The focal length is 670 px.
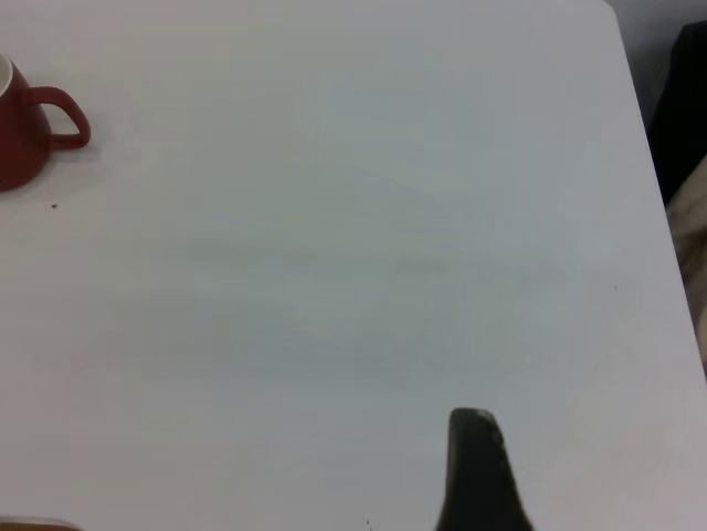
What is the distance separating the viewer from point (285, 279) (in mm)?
491

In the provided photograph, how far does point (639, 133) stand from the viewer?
1.927 feet

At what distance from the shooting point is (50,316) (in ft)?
1.524

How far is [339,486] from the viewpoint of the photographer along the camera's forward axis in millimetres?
419

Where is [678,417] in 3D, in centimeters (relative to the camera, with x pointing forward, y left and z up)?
(45.7, -22.3, -9.9)

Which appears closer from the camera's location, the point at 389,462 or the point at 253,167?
the point at 389,462

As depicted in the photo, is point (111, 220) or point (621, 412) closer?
point (621, 412)

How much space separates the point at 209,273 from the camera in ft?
1.606

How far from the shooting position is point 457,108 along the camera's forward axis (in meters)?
0.588

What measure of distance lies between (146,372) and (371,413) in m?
0.152

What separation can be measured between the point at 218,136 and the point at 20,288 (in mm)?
191

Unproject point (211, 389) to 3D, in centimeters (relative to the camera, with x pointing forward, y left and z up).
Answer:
(44.5, 9.0, -7.8)

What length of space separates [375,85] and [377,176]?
10.1cm

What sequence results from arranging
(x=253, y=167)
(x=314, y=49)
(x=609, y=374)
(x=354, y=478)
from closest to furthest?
(x=354, y=478), (x=609, y=374), (x=253, y=167), (x=314, y=49)

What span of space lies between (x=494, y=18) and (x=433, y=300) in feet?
1.045

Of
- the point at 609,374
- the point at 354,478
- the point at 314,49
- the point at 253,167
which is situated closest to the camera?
the point at 354,478

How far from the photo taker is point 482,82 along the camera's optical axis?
60.7 cm

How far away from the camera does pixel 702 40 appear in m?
0.732

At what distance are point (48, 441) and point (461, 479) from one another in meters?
0.388

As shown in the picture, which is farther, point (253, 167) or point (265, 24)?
point (265, 24)

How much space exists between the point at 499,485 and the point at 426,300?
1.292 ft

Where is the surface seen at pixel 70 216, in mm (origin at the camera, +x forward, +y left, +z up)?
(506, 207, 41)

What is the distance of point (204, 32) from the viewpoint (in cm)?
61.3
